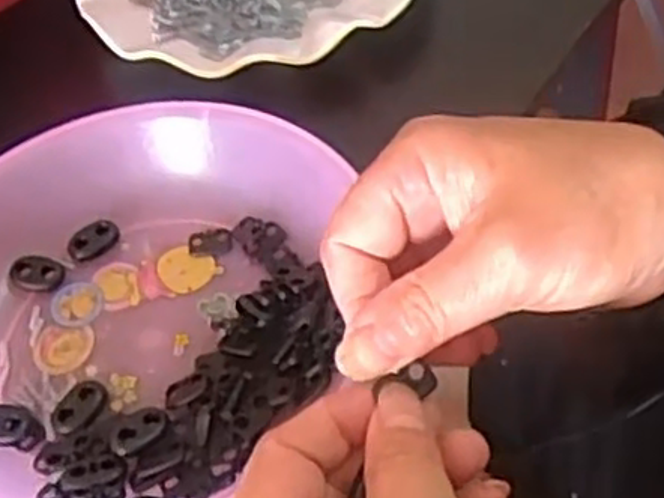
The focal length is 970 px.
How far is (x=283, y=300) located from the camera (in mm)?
381

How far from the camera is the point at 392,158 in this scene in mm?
293

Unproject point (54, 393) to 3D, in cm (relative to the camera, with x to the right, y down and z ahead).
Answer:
(-10.5, 5.4, 37.9)

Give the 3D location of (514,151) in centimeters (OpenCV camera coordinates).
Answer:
(5.3, -2.8, 27.7)

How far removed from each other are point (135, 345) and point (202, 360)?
2.9 centimetres

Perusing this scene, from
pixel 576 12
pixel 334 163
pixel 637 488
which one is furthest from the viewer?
pixel 576 12

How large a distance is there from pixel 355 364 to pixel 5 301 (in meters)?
0.193

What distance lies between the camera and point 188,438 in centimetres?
36.3

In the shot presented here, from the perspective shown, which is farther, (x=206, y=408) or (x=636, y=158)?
(x=206, y=408)

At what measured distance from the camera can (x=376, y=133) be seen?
0.498 meters

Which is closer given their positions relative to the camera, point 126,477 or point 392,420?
point 392,420

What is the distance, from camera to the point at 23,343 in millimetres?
398

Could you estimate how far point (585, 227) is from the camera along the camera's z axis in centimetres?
26.4

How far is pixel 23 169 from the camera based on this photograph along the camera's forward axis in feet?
1.355

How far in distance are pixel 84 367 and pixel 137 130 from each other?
10.4 centimetres

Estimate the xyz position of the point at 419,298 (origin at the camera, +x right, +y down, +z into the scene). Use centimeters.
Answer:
(2.5, 1.4, 27.6)

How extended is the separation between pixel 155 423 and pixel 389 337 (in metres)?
0.122

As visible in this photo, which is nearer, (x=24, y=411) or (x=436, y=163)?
(x=436, y=163)

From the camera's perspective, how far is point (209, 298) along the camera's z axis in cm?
39.8

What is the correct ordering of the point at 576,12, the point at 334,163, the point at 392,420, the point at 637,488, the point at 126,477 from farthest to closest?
1. the point at 576,12
2. the point at 637,488
3. the point at 334,163
4. the point at 126,477
5. the point at 392,420

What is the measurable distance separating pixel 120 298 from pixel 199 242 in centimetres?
3.9

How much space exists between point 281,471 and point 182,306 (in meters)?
0.143

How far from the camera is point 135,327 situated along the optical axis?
1.295ft
